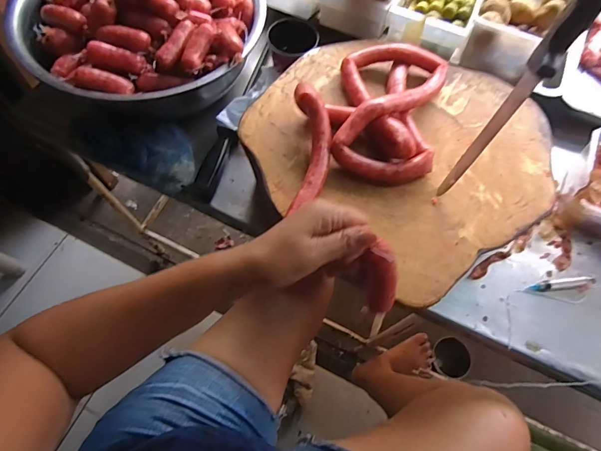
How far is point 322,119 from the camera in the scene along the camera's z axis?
1.538 ft

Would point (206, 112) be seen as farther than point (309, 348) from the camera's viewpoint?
No

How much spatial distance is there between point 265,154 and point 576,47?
61.3cm

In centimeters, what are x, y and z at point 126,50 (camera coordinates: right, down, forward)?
(-24.5, -24.7, 50.9)

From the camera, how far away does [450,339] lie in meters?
1.13

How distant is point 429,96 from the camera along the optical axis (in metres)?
0.52

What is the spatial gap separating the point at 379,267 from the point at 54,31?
566 mm

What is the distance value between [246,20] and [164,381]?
0.54 m

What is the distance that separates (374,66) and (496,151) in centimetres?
22.0

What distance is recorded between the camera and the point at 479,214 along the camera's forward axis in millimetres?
467

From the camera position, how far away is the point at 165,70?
1.681 ft

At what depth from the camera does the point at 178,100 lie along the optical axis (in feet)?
1.84

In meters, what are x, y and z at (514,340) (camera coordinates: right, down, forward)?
(0.294, 0.159, 0.496)

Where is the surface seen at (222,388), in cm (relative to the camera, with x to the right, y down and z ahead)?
(-10.1, 21.0, 46.6)

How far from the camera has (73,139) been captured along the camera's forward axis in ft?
1.93

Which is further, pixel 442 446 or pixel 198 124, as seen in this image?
pixel 198 124

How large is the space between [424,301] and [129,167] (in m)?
0.49

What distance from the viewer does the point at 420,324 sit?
113.2cm

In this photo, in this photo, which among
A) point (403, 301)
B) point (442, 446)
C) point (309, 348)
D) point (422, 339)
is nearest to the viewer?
point (403, 301)

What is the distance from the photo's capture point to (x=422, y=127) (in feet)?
1.72

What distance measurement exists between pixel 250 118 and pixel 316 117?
102mm

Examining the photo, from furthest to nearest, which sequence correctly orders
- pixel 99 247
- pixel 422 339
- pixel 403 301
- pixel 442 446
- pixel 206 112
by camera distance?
pixel 99 247, pixel 422 339, pixel 206 112, pixel 442 446, pixel 403 301
